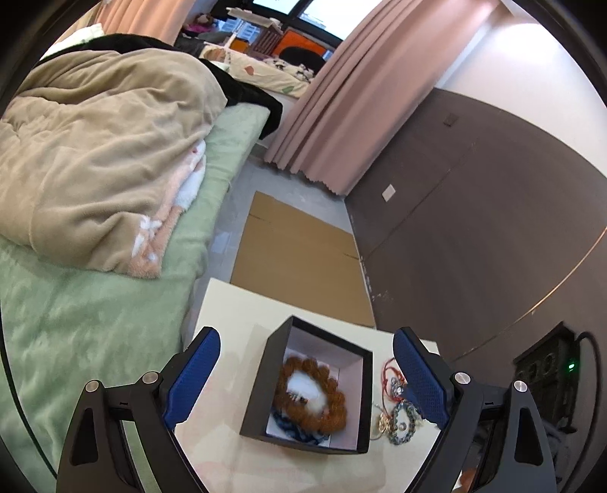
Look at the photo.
ok so the black box at [364, 398] and the surface at [252, 339], which one is further away from the camera in this shot
Answer in a sentence.
That's the surface at [252, 339].

What's the depth of the pale counter at [228, 315] in this frame? Report lengths in centimetres. Answer in a sentence.
That's 24.0cm.

Identify the one closer to the camera: the surface at [384, 296] or the surface at [224, 309]. Answer in a sentence.
The surface at [224, 309] is closer.

Is distance camera to the surface at [412, 369] smaller than 4.3cm? (Y/N)
N

How far back from the lens is the surface at [430, 234]? Report lengths in centimetres. Tell me briefly.
Looks like 92.7cm.

Does the surface at [453, 275] lie beyond 200cm of the camera? (Y/N)
N

Depth reading at the surface at [338, 339]? Report lengths in centimetres. Tell me briefly.
Around 23.1cm.

